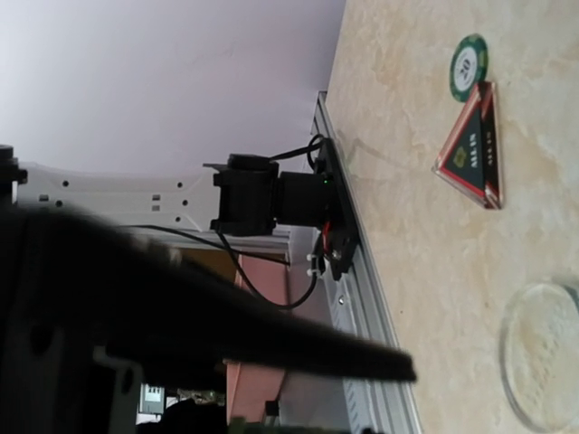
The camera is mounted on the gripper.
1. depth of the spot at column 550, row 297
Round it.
17 cm.
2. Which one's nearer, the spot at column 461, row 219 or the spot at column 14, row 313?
The spot at column 14, row 313.
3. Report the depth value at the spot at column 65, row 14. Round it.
57 cm.
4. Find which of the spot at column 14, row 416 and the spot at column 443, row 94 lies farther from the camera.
The spot at column 443, row 94.
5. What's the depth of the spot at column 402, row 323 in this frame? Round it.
33 cm.
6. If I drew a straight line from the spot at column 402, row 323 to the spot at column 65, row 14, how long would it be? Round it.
58 cm.
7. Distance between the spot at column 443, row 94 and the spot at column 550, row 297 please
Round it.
16 cm.
